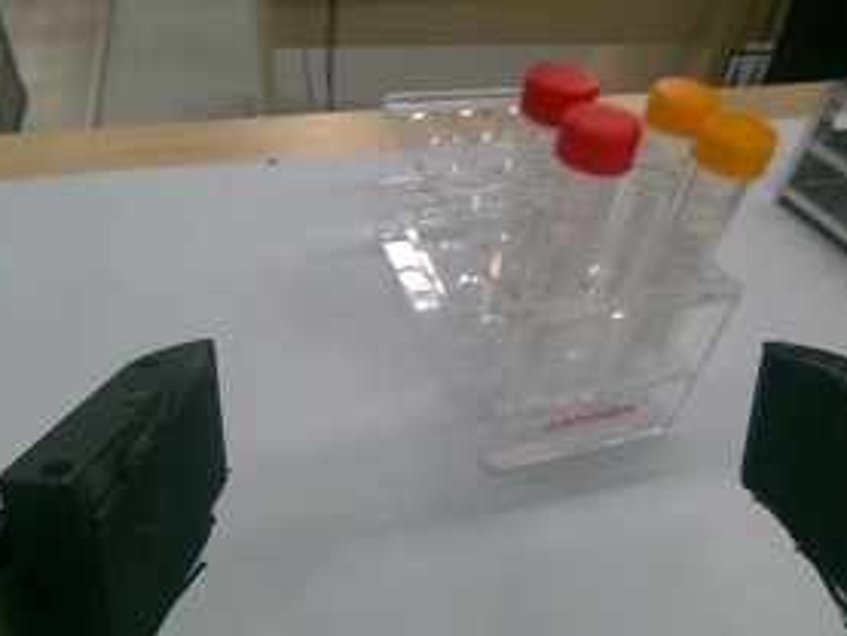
Give me the width of the orange cap @ (738,136), please. I need it in cm. Answer: 1.9 cm
